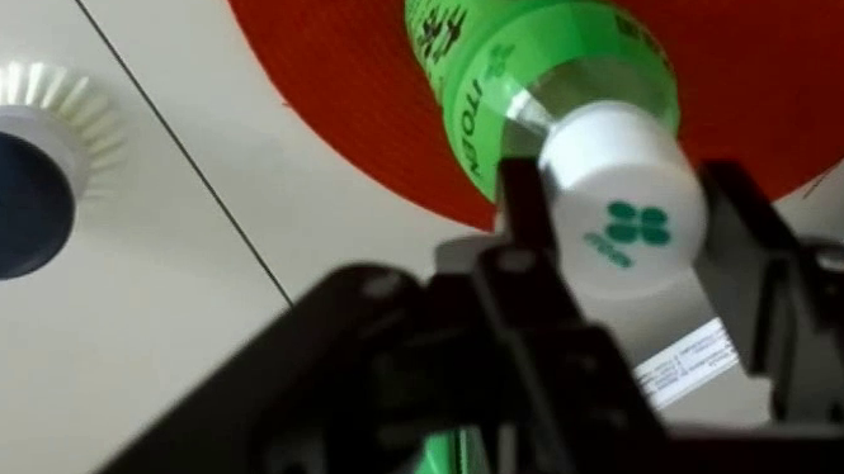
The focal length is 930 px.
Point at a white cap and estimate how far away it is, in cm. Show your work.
Position in the image: (621, 180)
Edge pixels: (604, 101), (645, 295)
Size in the image = sqrt((645 - 604)**2 + (295 - 101)**2) = 198 px
True size ~ 3.6 cm
Depth = focal length * true size / size in the image = 930 * 3.6 / 198 = 16.9 cm
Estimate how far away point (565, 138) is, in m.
0.174
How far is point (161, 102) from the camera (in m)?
0.400
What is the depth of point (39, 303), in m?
0.422
